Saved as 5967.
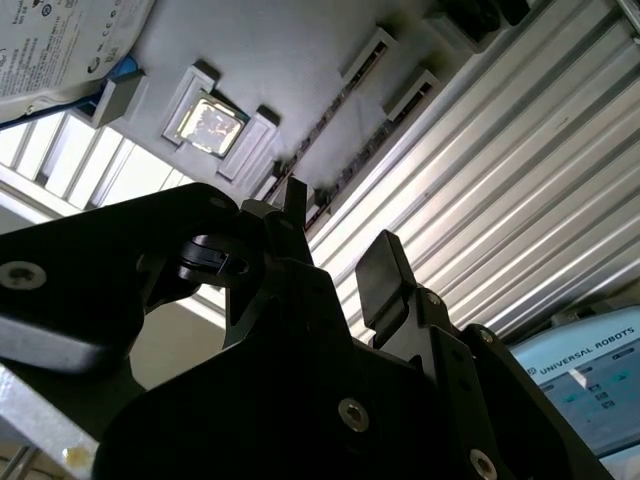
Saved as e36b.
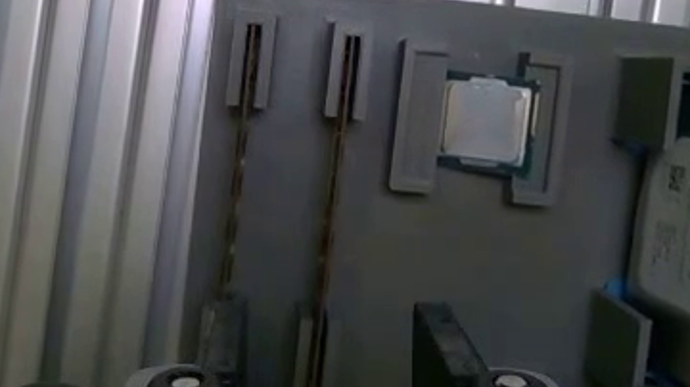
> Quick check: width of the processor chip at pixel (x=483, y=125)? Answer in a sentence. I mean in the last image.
Measured across, the processor chip at pixel (x=483, y=125) comes to 3.2 cm.
